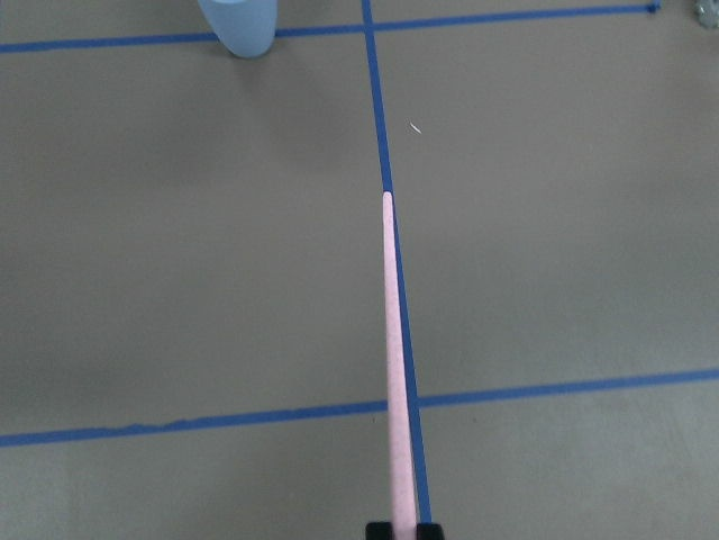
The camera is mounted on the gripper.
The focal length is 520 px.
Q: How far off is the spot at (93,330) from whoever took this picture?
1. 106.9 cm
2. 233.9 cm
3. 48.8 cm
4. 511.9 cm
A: 3.
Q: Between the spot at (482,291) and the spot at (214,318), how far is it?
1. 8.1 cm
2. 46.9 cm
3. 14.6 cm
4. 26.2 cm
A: 4.
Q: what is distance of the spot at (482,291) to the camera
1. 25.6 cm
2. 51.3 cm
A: 2.
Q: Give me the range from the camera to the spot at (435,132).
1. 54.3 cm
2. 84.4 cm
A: 1.
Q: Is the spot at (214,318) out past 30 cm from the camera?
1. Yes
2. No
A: 1.
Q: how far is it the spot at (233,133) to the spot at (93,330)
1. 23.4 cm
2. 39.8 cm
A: 1.
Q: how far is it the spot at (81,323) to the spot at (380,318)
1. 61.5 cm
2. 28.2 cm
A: 2.
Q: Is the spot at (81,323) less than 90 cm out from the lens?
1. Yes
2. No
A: 1.
